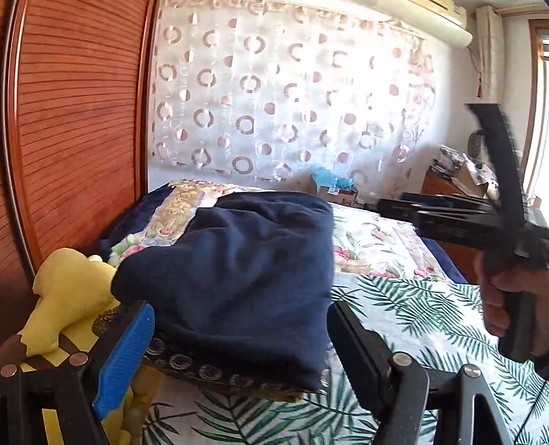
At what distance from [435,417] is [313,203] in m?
0.310

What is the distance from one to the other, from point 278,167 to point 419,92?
4.328ft

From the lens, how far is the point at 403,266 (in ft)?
3.260

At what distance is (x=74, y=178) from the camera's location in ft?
1.993

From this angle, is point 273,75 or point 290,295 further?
point 273,75

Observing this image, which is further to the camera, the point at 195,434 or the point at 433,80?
the point at 433,80

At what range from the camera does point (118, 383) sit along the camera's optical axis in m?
0.065

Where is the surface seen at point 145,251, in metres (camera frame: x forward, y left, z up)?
(0.184, 0.095, -0.021)

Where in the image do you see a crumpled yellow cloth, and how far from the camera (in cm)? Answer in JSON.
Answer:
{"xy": [72, 292], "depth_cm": 30.4}

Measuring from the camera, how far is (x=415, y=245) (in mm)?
1187

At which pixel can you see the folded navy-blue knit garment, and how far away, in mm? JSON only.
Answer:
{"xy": [238, 266], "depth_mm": 212}

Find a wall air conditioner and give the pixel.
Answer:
[425, 13]

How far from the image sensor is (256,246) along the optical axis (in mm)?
241

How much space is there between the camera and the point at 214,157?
195.3cm

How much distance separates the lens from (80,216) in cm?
66.7

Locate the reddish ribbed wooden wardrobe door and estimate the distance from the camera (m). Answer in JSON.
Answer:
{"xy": [72, 118], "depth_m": 0.537}

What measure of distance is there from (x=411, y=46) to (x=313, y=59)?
0.833 m

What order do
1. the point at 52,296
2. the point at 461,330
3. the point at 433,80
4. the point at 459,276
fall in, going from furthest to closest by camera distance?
the point at 433,80
the point at 459,276
the point at 461,330
the point at 52,296

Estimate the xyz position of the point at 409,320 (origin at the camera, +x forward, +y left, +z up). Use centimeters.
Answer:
(32.0, -19.0, -13.0)

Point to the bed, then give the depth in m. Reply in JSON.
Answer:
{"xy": [399, 318], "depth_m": 0.323}

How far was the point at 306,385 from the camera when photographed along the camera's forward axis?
6.44 inches

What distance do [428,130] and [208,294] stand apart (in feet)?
7.440
